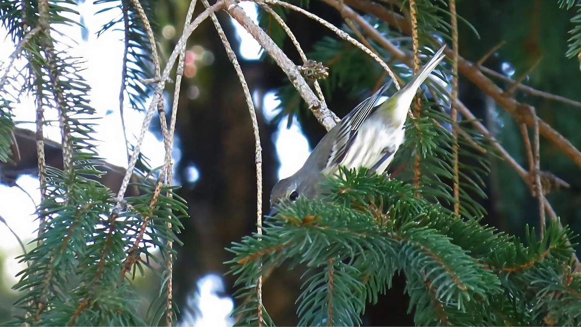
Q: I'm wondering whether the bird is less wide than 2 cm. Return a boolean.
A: False
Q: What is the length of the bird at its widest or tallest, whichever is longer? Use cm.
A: 13.9
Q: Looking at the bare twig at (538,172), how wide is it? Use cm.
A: 0.3
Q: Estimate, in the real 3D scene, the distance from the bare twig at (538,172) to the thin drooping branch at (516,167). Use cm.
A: 3.1
